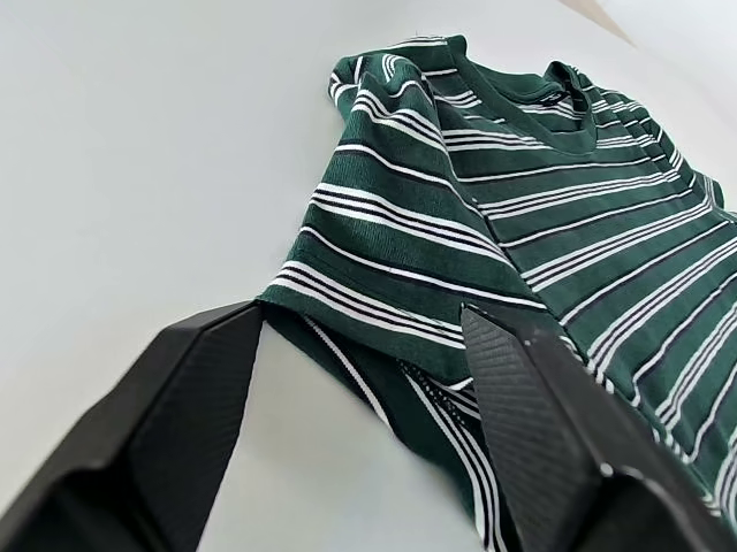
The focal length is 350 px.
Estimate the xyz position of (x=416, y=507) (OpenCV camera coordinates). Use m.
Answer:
(0.014, 0.065, 0.107)

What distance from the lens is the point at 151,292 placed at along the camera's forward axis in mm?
97

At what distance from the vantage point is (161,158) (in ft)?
0.377

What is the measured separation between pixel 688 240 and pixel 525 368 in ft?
1.004

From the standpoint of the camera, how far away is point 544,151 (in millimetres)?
218

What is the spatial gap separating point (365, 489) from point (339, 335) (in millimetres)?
46

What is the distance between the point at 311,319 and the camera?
10.5cm

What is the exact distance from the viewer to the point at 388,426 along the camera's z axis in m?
0.107

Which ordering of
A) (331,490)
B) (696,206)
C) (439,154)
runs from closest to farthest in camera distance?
(331,490) → (439,154) → (696,206)

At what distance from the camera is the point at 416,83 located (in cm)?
15.7

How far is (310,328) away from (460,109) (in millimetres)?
160

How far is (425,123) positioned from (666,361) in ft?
0.579

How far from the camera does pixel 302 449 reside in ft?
0.320

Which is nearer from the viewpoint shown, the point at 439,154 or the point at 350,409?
the point at 350,409

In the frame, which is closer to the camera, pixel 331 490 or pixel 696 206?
pixel 331 490

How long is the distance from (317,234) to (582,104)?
0.851ft

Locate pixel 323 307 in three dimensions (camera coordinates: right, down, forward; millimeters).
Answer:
(-15, 4, 107)

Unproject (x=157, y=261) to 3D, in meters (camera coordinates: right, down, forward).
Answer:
(-0.062, -0.010, 0.101)

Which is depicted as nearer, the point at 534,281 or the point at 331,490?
the point at 331,490

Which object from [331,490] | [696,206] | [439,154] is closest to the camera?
[331,490]

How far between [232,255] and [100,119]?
0.064 meters

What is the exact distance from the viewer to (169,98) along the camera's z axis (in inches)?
4.95

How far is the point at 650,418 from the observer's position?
0.524ft
